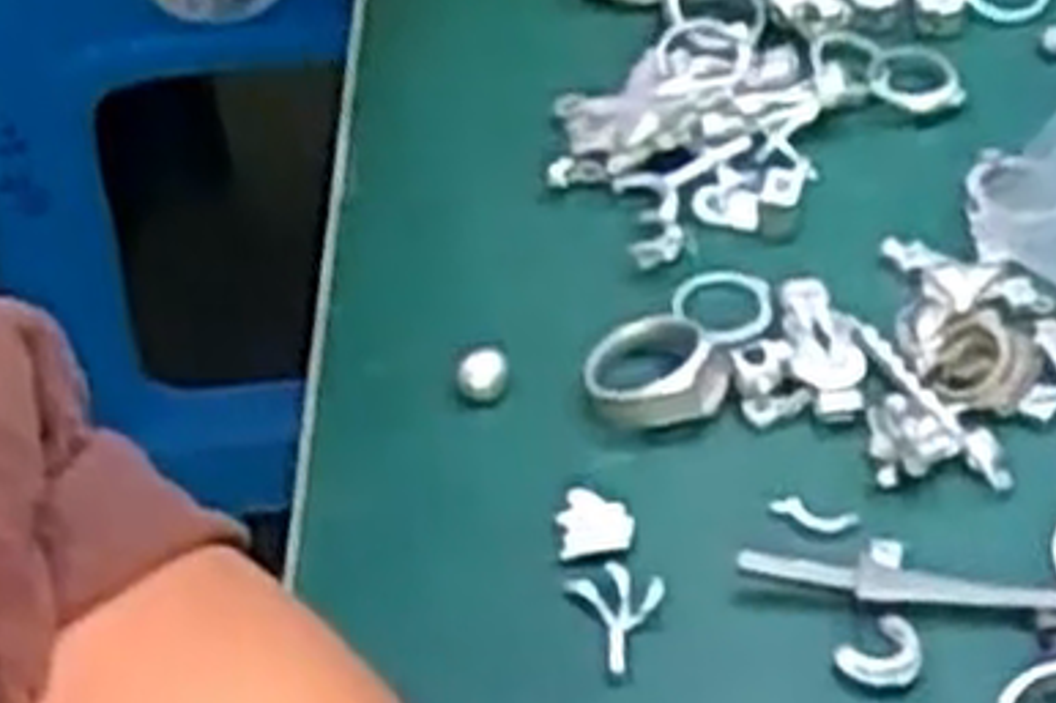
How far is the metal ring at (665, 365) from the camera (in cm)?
41.5
